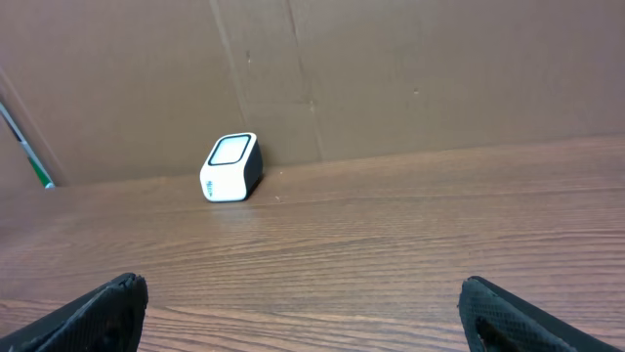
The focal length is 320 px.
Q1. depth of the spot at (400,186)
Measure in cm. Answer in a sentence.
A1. The camera sees the spot at (400,186) at a depth of 50.8 cm.

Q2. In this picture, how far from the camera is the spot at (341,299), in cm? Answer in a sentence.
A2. The spot at (341,299) has a depth from the camera of 32.7 cm.

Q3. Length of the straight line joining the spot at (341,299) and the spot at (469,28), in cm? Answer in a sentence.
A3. Going straight from the spot at (341,299) to the spot at (469,28) covers 45.9 cm.

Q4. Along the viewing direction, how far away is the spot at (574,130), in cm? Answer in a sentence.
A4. The estimated depth of the spot at (574,130) from the camera is 53.3 cm.

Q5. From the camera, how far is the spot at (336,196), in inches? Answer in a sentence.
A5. The range from the camera to the spot at (336,196) is 20.6 in.

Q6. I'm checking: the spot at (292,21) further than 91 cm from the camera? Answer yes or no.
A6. No.

